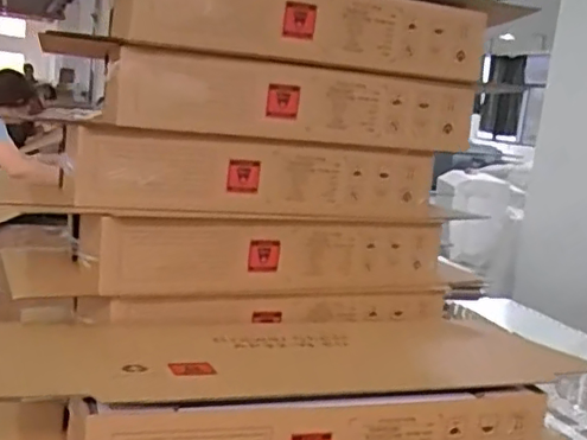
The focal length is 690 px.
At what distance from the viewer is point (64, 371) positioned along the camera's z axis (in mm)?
1613

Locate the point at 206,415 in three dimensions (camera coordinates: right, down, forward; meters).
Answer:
(-0.147, 0.332, 1.173)

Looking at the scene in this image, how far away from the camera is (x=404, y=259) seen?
192.1 cm

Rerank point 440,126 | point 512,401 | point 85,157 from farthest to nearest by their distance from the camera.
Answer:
1. point 440,126
2. point 85,157
3. point 512,401

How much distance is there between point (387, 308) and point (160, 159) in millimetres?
748

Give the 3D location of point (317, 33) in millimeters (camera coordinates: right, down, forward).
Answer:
(60, -473, 1761)

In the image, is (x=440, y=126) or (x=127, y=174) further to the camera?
(x=440, y=126)

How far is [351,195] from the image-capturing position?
73.03 inches

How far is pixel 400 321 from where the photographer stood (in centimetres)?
193.4

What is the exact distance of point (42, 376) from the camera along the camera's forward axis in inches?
63.17

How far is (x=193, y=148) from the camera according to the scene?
1681mm

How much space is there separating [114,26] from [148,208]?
1.583 feet

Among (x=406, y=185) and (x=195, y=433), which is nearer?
(x=195, y=433)

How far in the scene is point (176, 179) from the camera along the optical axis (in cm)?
171.2

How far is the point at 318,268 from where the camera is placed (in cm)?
180.3

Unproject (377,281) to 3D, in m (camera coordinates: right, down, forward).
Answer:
(0.231, 0.169, 1.898)

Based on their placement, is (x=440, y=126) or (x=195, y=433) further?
(x=440, y=126)

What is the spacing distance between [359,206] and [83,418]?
98.5 cm

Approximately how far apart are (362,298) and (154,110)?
0.742 meters

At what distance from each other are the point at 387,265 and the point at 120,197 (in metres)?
0.733

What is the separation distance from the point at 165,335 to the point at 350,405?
20.62 inches

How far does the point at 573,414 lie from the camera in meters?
2.379

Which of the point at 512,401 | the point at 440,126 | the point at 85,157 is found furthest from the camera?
the point at 440,126
